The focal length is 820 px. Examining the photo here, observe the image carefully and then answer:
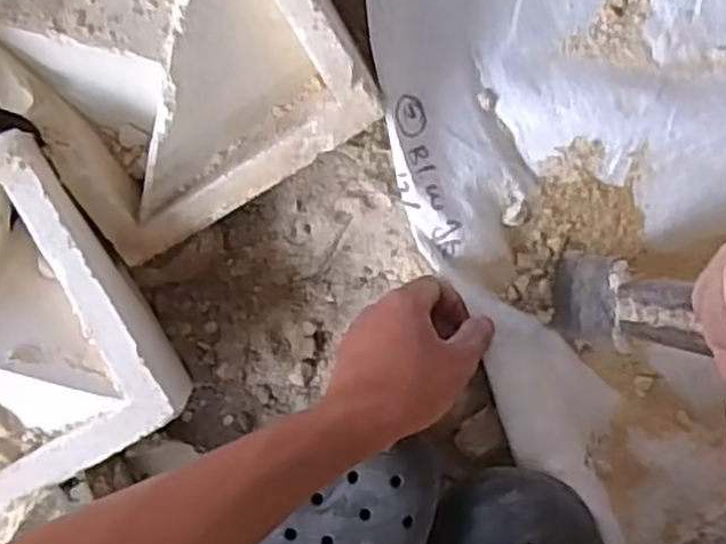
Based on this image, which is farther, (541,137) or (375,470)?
(541,137)

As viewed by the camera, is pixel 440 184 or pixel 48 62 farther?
pixel 440 184

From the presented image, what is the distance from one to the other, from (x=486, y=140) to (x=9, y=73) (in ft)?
1.01

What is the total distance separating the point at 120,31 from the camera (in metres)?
0.49

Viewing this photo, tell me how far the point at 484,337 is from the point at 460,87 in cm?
18.1

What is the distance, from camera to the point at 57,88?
0.51 m

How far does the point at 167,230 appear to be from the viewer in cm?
53.7

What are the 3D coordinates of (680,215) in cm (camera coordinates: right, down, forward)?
(21.3, -3.8, 56.0)

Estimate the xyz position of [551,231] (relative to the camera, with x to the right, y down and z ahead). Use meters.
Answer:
(0.128, -0.027, 0.564)

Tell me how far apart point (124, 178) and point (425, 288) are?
21.5cm

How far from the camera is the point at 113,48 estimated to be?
1.604 ft

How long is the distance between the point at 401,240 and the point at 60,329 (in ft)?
0.77

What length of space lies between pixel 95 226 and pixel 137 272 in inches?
2.32

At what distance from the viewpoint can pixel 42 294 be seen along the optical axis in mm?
512

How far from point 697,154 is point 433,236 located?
180 millimetres

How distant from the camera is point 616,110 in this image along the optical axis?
0.56 m

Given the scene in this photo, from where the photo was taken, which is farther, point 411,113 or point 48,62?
point 411,113

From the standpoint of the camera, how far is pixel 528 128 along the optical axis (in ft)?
1.87

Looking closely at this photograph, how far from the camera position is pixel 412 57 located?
571 mm

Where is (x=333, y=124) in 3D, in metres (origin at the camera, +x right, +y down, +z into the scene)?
(-0.019, -0.091, 0.508)

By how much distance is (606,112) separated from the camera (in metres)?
0.56
